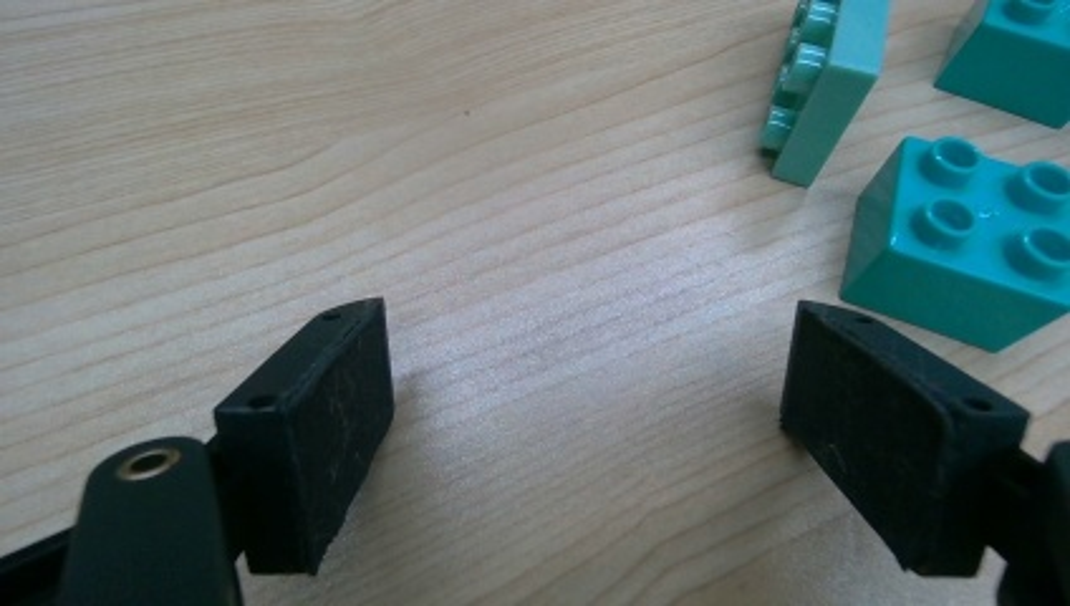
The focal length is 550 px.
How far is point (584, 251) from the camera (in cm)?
12.2
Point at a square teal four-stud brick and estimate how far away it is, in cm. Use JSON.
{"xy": [960, 238], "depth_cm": 9.7}
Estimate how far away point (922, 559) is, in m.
0.062
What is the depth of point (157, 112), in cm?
14.1
